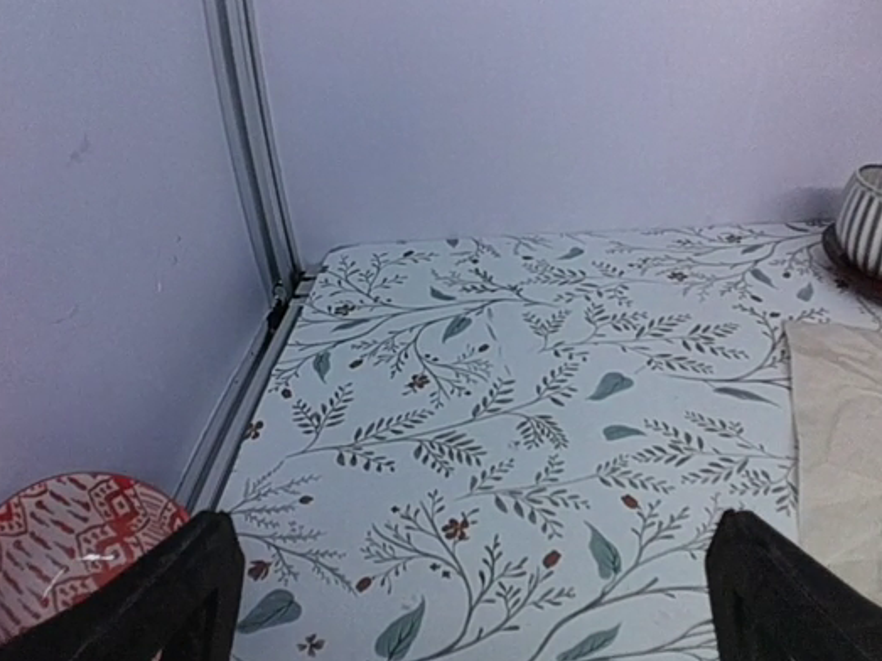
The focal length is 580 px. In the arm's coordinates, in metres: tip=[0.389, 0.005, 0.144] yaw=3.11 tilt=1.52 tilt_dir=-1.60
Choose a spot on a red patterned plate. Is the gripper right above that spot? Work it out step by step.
Red patterned plate: pixel (54, 553)
Going straight down, the gripper lands: below the picture
Offset right in the picture ~ -0.204 m
Offset up in the picture ~ 0.049 m
Picture right, in the arm's axes = (cos(yaw), sin(yaw)) = (cos(3.11), sin(3.11)) = (-1.000, 0.032)
Picture up, in the arm's axes = (-sin(yaw), cos(yaw)) = (-0.032, -1.000)
Move = offset right * picture right + offset up * picture up = -0.204 * (-1.000, 0.032) + 0.049 * (-0.032, -1.000) = (0.202, -0.056) m
Goal = tip + move = (0.389, 0.005) + (0.202, -0.056) = (0.591, -0.051) m
Distance to move = sqrt(0.202**2 + (-0.056)**2) = 0.210 m
Lined up (within 0.02 m)? 0.210 >= 0.02, so no
